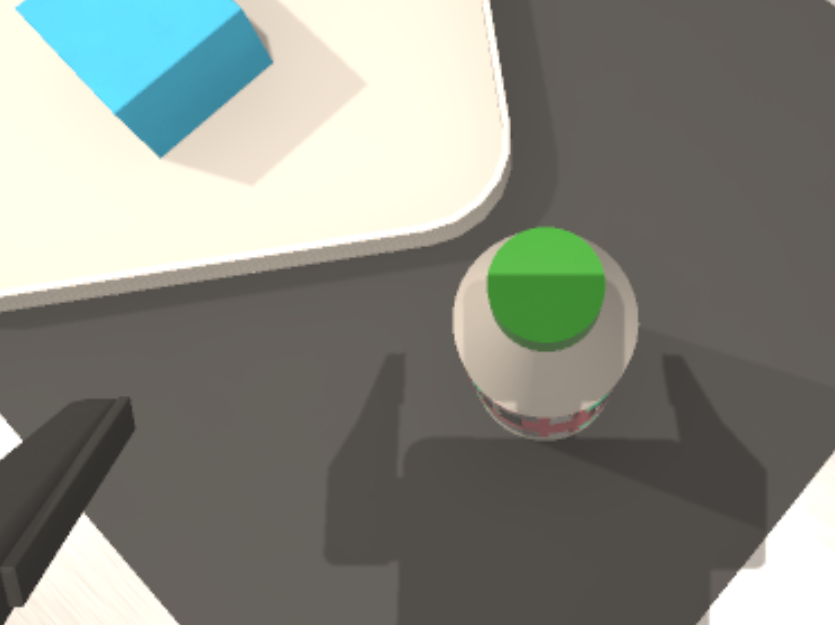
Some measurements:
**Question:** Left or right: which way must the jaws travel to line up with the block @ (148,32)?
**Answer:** Left

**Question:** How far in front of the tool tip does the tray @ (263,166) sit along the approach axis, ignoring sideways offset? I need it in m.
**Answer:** 0.286 m

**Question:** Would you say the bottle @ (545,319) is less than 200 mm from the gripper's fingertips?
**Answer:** Yes

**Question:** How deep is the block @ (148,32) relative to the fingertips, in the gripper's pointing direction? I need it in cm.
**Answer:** 27.8 cm

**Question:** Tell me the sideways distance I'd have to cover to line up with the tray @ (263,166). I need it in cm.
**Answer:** 10.3 cm to the left

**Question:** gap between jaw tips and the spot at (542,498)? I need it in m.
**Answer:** 0.262 m

